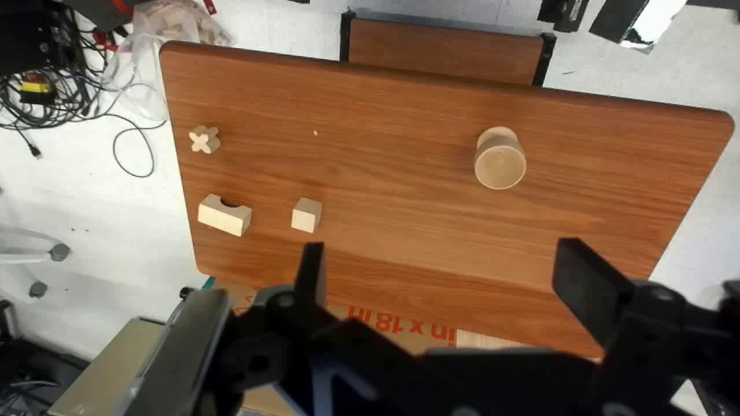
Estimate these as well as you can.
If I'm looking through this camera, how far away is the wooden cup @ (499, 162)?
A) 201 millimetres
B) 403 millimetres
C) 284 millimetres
B
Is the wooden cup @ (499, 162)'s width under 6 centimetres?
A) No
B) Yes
B
